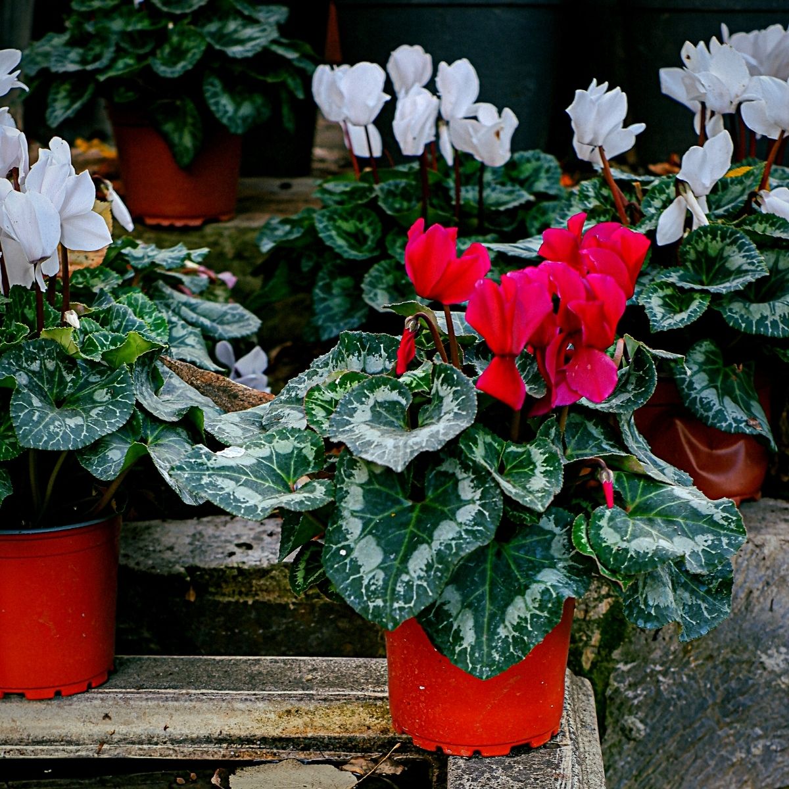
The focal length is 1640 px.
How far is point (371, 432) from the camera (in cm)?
81.7
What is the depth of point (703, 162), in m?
1.036
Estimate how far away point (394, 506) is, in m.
0.822
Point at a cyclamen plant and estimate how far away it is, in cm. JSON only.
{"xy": [482, 459], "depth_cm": 82.2}
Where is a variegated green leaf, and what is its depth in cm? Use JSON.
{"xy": [406, 532], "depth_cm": 81.4}
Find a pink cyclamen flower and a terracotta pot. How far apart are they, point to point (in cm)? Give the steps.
Pink cyclamen flower: pixel (506, 331), depth ≈ 79.4 cm
Terracotta pot: pixel (477, 699), depth ≈ 87.3 cm
Offset across the image ≈ 19.3 cm
Depth offset = 87.3 - 79.4 = 7.9 cm
Distance = √(offset across the image² + depth offset²) = √(19.3² + 7.9²) = 20.9 cm
